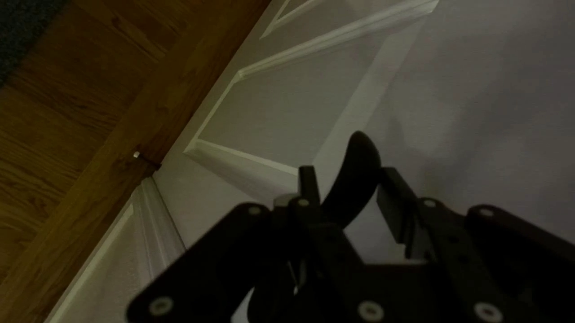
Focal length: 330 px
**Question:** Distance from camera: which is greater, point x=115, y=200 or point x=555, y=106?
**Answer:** Between point x=115, y=200 and point x=555, y=106, the one lying at greater depth is point x=115, y=200.

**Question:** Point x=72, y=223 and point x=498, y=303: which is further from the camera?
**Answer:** Comparing how far point x=72, y=223 and point x=498, y=303 are from the camera, the farther is point x=72, y=223.

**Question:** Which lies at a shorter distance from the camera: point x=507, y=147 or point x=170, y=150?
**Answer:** Of the two, point x=507, y=147 and point x=170, y=150, the one nearest the camera is point x=507, y=147.

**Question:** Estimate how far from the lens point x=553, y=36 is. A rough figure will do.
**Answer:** Looking through the camera, point x=553, y=36 is about 20 centimeters away.

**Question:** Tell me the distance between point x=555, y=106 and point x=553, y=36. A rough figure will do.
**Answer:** The direct distance between point x=555, y=106 and point x=553, y=36 works out to 6 centimeters.

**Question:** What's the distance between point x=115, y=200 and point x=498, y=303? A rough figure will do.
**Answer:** The real-world distance between point x=115, y=200 and point x=498, y=303 is approximately 105 centimeters.

